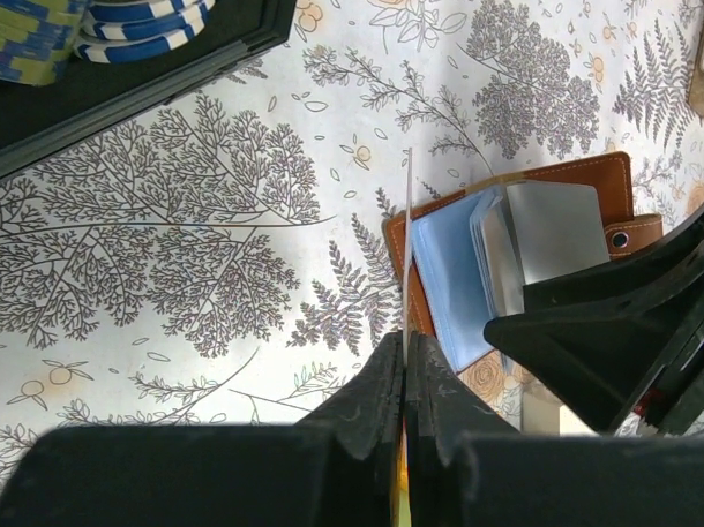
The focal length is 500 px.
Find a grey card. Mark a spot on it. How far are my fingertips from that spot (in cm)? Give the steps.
Where the fingertips would meet: at (409, 344), depth ≈ 14.9 cm
Grey card: at (555, 210), depth ≈ 27.9 cm
Forward = object depth - fingertip depth = 27.9 - 14.9 = 13.0 cm
Right of the fingertips ≈ 8.0 cm
Down from the fingertips ≈ -5.9 cm
Distance = √(forward² + right² + down²) = √(13.0² + 8.0² + (-5.9)²) = 16.4 cm
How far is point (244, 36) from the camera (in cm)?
15.6
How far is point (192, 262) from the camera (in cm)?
20.4
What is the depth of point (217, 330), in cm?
21.4
